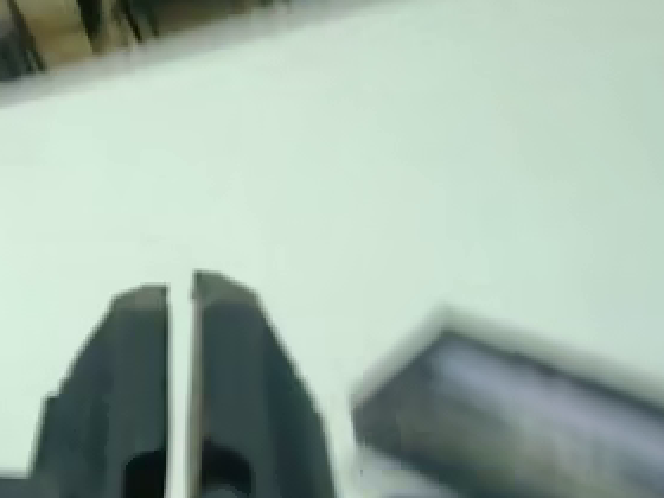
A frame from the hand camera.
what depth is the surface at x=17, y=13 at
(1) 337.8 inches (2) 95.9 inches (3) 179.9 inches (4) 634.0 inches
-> (2) 95.9 inches
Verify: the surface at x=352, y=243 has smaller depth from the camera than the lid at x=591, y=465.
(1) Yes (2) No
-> (2) No
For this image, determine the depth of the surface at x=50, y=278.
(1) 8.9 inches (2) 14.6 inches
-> (2) 14.6 inches
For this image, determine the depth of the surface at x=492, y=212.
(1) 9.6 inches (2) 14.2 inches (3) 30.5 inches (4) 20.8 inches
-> (2) 14.2 inches
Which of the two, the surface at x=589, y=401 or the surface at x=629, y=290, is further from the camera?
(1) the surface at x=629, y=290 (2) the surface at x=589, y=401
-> (1) the surface at x=629, y=290
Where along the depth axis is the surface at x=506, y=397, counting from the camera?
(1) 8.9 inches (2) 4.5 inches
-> (1) 8.9 inches
